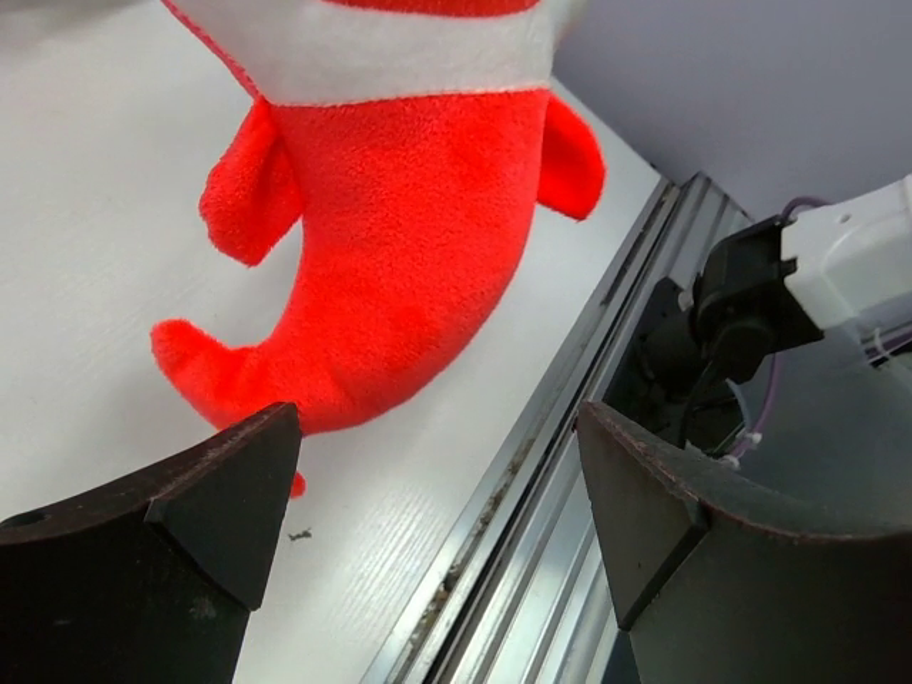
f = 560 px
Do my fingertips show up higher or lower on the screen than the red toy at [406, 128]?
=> Lower.
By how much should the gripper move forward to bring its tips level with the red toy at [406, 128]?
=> About 0.049 metres.
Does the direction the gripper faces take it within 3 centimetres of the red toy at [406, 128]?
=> nope
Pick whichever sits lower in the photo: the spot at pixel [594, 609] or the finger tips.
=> The spot at pixel [594, 609].
